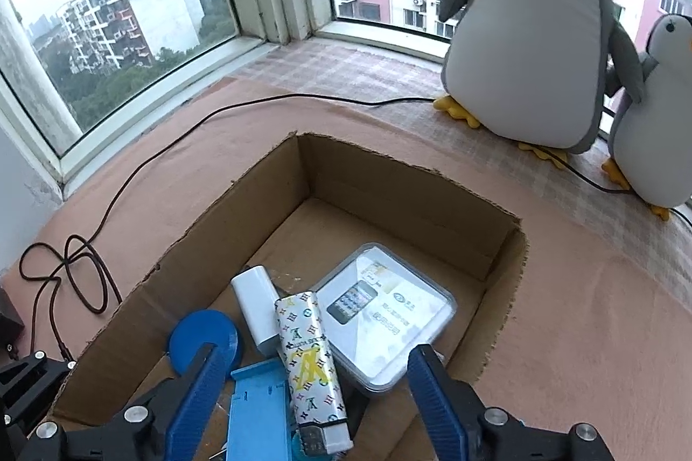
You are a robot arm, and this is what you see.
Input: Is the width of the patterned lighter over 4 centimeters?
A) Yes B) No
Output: B
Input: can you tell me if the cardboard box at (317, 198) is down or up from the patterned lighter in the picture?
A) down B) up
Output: B
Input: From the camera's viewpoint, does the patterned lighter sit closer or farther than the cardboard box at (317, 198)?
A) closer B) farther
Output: A
